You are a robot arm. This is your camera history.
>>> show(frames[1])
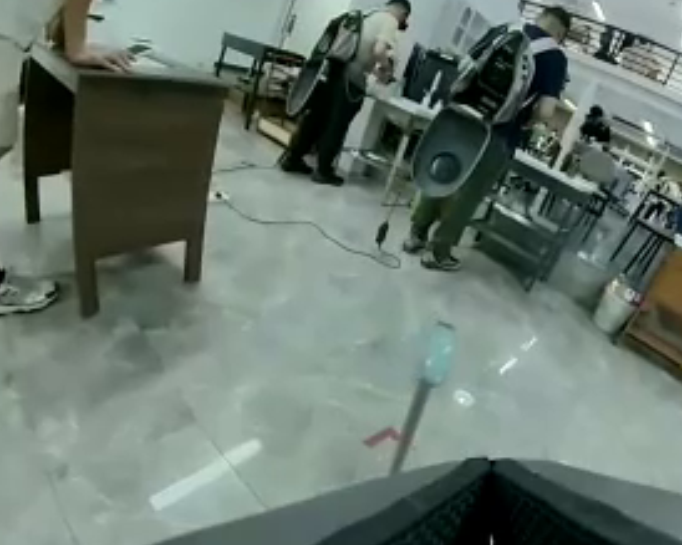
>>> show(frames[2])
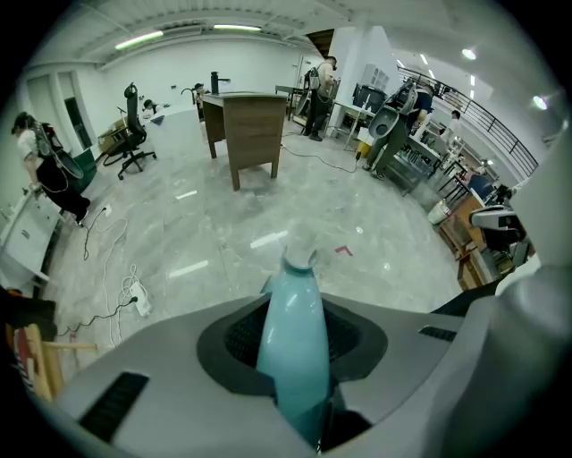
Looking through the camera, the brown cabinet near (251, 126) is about 0.8 m away.
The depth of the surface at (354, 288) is 0.8 m.
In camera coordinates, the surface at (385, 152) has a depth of 1.5 m.
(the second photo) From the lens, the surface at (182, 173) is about 1.2 m away.
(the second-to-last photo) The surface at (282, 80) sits 3.8 m from the camera.
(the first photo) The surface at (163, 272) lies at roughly 1.5 m from the camera.
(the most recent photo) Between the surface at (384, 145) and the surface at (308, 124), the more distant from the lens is the surface at (308, 124).
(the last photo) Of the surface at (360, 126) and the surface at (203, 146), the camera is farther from the surface at (360, 126).
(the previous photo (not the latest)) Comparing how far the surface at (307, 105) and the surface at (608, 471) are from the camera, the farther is the surface at (307, 105).
